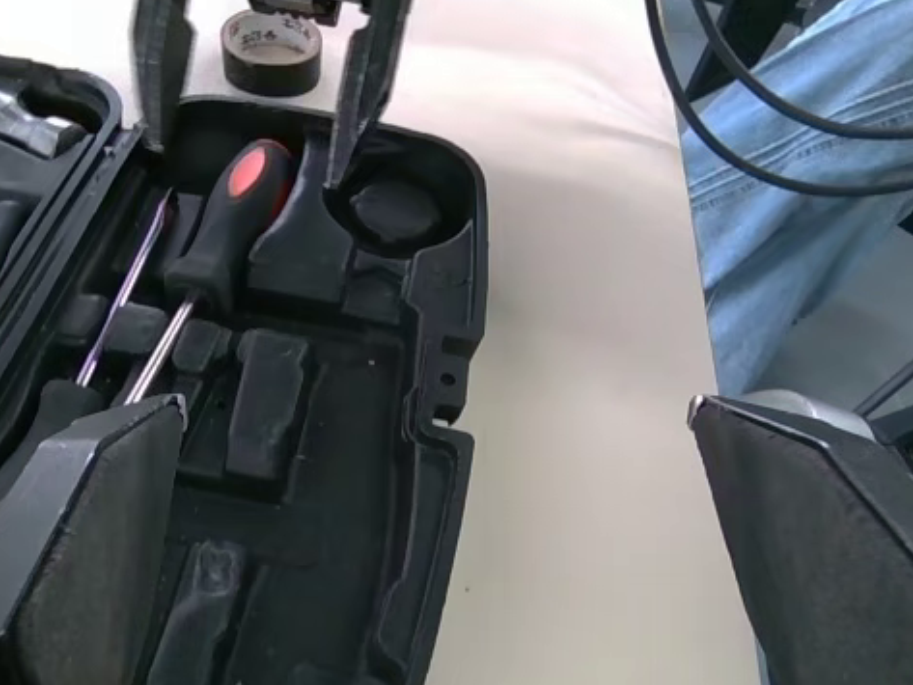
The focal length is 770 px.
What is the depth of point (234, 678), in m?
0.194
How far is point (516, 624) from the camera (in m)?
0.222
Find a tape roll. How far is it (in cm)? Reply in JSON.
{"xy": [271, 51], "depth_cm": 36.9}
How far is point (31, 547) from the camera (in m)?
0.065
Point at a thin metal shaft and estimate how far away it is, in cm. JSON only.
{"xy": [159, 217], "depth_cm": 27.8}
